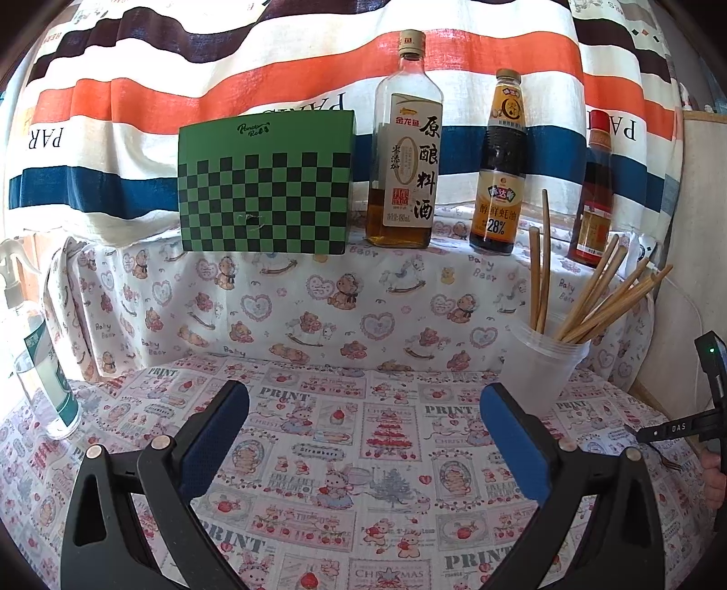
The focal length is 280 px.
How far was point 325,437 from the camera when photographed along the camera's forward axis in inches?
9.09

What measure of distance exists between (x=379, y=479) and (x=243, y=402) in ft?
0.496

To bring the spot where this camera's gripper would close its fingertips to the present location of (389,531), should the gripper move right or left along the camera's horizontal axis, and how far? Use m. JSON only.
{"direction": "right", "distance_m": 0.020}

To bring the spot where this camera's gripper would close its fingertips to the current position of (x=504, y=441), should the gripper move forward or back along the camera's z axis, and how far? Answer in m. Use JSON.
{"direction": "back", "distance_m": 0.050}

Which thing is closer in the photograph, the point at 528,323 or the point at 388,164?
the point at 388,164

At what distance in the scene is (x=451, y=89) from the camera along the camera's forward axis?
252mm

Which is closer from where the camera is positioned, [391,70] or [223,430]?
[223,430]

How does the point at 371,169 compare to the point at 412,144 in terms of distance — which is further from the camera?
the point at 371,169

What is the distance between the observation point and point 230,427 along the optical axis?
0.087m

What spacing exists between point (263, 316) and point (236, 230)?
0.330 feet

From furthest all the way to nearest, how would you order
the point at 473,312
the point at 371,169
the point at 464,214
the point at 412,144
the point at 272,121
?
the point at 464,214, the point at 473,312, the point at 371,169, the point at 412,144, the point at 272,121

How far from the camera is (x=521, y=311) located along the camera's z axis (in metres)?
0.297

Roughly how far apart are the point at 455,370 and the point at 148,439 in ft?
1.174

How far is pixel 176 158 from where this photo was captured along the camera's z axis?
0.264 meters

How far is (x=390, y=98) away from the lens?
217mm

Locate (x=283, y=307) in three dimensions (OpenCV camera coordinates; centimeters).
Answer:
(-8.3, 0.4, 29.0)

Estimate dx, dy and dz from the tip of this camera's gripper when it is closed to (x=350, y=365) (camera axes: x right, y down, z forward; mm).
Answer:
(-13, 38, 193)

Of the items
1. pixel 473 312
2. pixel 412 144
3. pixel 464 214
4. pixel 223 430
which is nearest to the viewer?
pixel 223 430

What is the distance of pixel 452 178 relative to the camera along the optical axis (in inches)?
12.49

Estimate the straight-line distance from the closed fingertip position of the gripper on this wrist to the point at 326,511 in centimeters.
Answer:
12.3

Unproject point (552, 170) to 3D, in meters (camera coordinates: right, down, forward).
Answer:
(0.221, -0.154, 0.240)

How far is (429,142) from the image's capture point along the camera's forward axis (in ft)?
0.796

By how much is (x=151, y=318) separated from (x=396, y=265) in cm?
31.3

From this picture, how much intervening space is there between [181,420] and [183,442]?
0.695 feet

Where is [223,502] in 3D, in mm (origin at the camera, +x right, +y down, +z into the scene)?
(-104, 150, 151)

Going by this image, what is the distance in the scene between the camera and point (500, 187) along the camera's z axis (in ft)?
0.902

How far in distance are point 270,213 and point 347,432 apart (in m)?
0.213
